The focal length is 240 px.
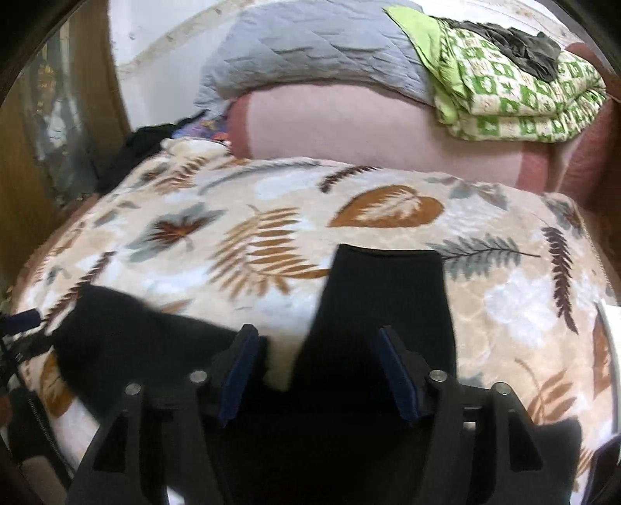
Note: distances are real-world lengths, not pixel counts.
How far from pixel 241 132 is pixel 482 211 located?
0.552m

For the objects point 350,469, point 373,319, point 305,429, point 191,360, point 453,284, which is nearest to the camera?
point 350,469

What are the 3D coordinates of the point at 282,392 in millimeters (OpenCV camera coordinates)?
(-24, 90, 155)

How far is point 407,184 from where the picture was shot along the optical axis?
359mm

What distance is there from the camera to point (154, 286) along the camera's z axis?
0.245 meters

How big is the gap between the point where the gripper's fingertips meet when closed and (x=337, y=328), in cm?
6.1

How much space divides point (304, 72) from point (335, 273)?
0.447 metres

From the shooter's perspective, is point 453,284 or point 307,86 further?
point 307,86

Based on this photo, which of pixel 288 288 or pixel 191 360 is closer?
pixel 191 360

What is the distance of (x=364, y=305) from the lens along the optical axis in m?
0.201

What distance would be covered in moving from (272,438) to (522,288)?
276mm

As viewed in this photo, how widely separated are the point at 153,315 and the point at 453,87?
1.654 feet

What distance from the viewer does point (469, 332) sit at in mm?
174

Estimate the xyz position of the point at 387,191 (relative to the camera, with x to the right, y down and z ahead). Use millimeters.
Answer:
(109, -116, 343)

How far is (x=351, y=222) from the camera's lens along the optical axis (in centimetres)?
29.4

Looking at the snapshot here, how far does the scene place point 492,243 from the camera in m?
0.239

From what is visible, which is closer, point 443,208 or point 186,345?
point 186,345

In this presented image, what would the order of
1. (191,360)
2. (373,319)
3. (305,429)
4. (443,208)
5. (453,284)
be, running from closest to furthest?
(305,429), (191,360), (373,319), (453,284), (443,208)

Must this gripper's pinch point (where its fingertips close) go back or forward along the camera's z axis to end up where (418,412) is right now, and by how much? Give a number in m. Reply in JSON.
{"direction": "back", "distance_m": 0.067}

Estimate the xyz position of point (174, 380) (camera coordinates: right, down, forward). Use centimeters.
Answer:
(-10.2, 8.1, 13.6)

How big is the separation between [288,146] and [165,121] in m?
0.906

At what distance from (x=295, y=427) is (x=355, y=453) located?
4.2 centimetres

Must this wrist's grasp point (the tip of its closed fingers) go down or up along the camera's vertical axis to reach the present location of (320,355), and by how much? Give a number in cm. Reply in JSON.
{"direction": "down", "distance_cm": 3.0}

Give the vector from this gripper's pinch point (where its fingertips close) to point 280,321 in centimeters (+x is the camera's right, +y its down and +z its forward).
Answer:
(-3.2, 1.0, 7.6)

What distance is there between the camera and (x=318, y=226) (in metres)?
0.293

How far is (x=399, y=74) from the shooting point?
0.315 meters

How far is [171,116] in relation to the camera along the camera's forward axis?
0.823 meters
